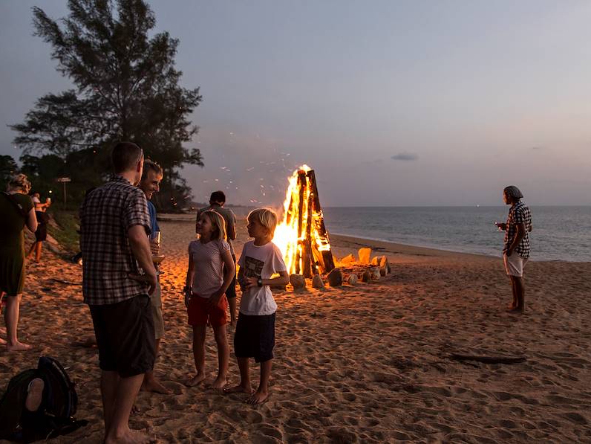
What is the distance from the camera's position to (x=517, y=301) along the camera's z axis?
7.58 m

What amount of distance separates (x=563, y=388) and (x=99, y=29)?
110 ft

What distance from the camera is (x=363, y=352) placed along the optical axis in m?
5.36

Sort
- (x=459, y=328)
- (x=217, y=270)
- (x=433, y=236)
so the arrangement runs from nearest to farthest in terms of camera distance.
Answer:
(x=217, y=270), (x=459, y=328), (x=433, y=236)

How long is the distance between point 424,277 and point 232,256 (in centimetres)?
805

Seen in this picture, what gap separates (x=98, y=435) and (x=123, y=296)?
1.29 meters

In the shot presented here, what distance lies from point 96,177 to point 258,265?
28143 mm

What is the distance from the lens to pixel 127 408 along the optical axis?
2.85 meters

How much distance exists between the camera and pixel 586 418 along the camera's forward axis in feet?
11.8

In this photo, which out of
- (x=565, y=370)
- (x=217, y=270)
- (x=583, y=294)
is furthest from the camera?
(x=583, y=294)

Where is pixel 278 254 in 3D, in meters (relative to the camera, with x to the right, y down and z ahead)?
(-0.15, 0.30, 3.88)

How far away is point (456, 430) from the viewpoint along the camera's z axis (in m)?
3.38

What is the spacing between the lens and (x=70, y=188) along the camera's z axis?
25.2m

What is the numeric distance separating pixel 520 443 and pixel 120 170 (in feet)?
11.6

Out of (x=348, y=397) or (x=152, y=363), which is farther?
(x=348, y=397)

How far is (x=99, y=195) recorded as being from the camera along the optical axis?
106 inches

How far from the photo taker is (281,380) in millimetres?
4437

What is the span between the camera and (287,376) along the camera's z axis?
14.9 feet

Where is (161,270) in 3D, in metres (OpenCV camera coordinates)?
(-3.71, 1.34, 11.77)

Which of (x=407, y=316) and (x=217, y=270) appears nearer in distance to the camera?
(x=217, y=270)

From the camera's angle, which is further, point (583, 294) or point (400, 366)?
point (583, 294)

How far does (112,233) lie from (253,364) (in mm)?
2902

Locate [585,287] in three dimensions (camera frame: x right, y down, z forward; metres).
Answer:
(6.67, 1.51, 9.78)
